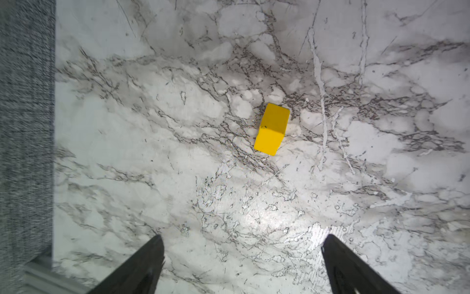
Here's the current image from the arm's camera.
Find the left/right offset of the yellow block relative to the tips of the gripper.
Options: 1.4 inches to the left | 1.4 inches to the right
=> 1.4 inches to the right
